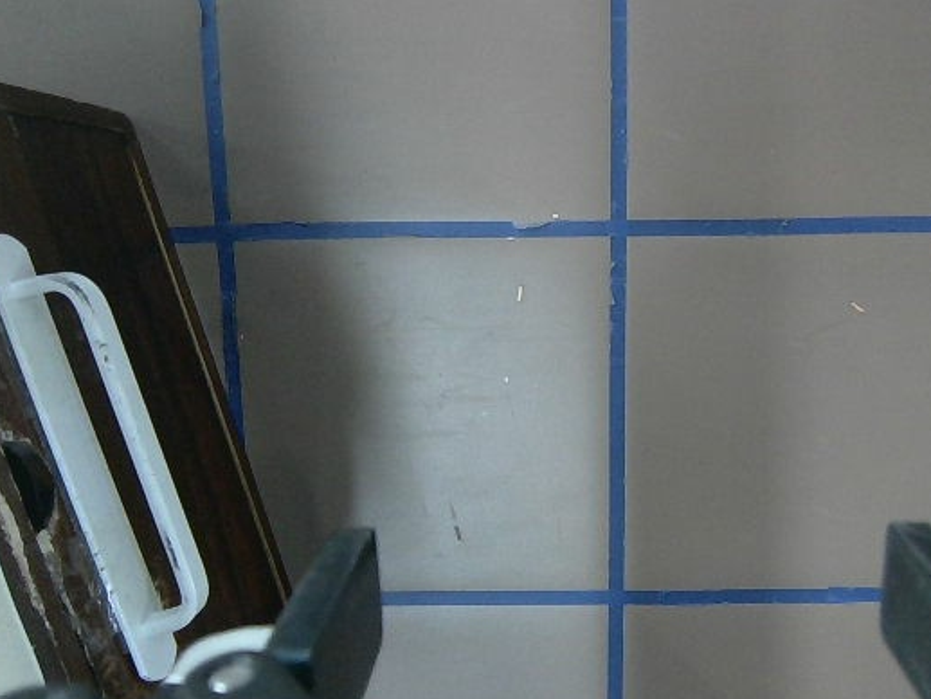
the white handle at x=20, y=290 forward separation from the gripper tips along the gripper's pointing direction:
18.6 cm
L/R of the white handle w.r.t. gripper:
left
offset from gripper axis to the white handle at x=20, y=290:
23.9 cm to the left / 2.0 cm up
